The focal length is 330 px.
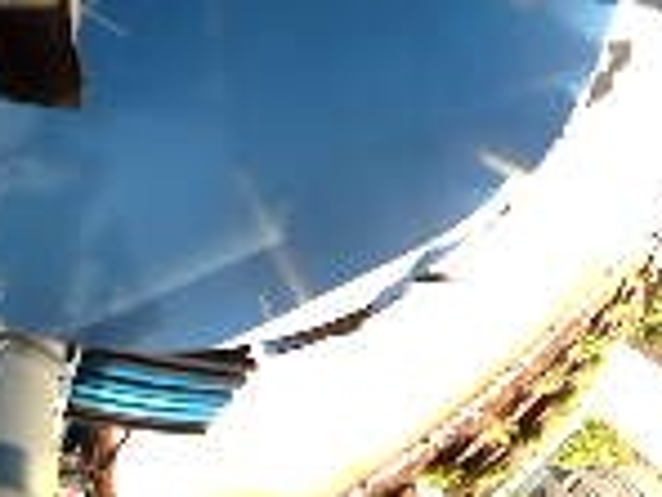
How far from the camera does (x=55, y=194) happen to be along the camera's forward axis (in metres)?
0.202

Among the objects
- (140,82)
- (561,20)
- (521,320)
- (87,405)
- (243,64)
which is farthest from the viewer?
(521,320)

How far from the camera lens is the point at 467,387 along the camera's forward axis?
12.590 feet

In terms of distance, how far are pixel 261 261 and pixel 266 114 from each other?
0.453 feet

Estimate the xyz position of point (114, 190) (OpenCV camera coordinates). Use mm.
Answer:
(-158, -36, 221)

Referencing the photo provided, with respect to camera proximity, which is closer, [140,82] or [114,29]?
[114,29]

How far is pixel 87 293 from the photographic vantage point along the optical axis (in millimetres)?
255

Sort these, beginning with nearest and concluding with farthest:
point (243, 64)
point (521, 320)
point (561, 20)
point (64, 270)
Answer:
point (243, 64)
point (64, 270)
point (561, 20)
point (521, 320)

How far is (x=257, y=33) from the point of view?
0.650 feet

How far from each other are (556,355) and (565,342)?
0.270m

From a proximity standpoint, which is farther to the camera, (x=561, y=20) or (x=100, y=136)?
(x=561, y=20)

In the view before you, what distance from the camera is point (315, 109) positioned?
251 mm

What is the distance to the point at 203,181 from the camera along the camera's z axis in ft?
0.810

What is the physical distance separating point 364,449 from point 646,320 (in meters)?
6.365

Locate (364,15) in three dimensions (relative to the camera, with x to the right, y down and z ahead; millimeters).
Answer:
(24, -177, 219)

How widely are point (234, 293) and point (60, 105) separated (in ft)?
0.712

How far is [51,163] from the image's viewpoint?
18.9cm

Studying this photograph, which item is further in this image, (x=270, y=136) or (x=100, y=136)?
(x=270, y=136)

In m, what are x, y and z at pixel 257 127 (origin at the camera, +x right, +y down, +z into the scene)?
(-0.057, -0.088, 0.240)

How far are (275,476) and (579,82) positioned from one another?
3.279 metres

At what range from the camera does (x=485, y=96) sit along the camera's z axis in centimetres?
32.3

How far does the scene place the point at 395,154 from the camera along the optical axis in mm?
314

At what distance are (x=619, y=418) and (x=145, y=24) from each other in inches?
275.81
